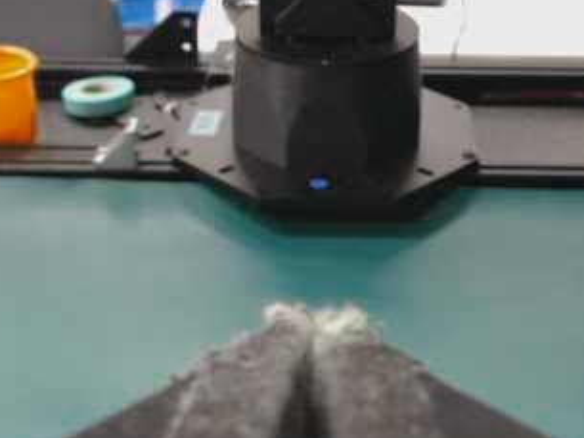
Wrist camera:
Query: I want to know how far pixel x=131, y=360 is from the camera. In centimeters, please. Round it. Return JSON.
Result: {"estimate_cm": 66}
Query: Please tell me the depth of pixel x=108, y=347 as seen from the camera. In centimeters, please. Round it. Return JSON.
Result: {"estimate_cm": 68}
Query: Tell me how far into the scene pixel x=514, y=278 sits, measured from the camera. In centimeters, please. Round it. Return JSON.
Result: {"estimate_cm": 74}
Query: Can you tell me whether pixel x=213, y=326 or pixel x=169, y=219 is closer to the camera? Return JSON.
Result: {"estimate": "pixel x=213, y=326"}
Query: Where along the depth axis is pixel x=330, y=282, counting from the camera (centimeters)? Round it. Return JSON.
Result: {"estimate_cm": 74}
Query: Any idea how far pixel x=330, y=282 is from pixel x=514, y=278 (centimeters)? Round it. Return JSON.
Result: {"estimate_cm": 11}
